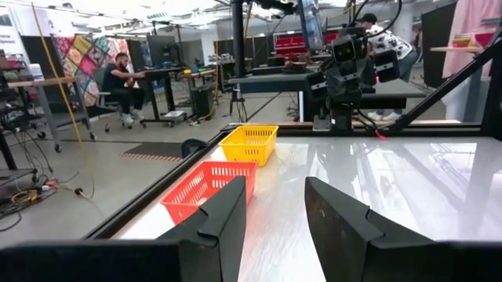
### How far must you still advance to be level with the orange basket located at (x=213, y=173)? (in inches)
13.4 inches

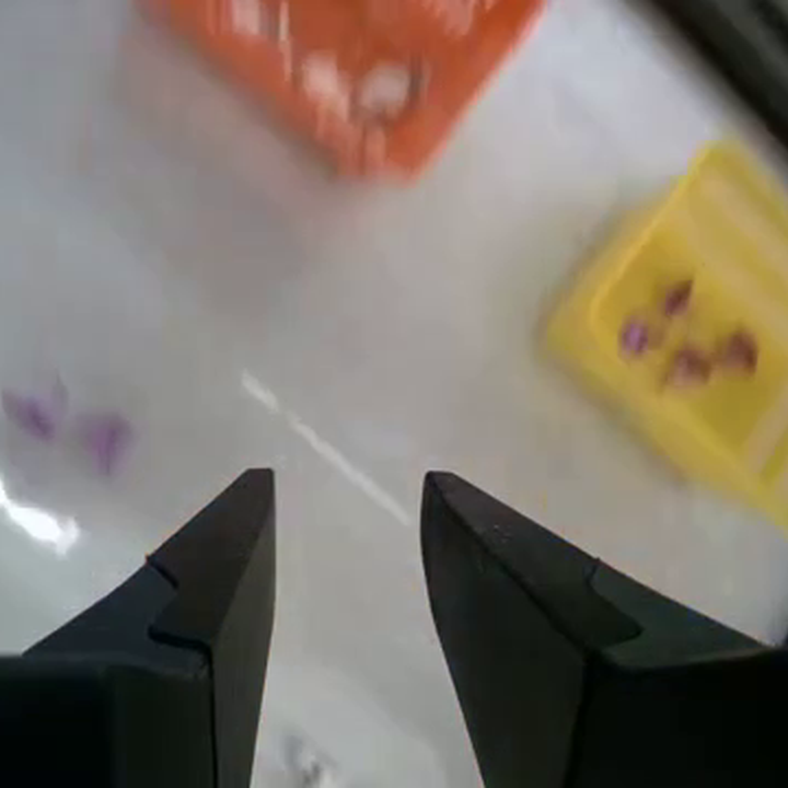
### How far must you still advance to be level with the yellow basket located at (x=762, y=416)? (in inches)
9.8 inches

